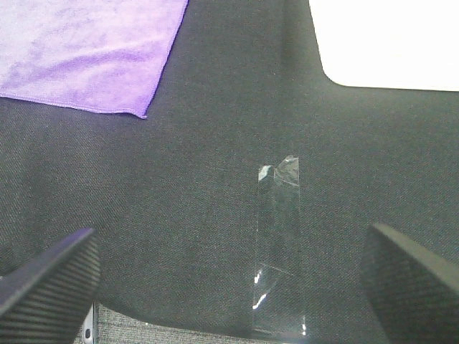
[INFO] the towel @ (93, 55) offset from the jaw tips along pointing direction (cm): 39.0
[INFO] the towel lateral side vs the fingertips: left
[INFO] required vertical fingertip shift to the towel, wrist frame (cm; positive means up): 3.1
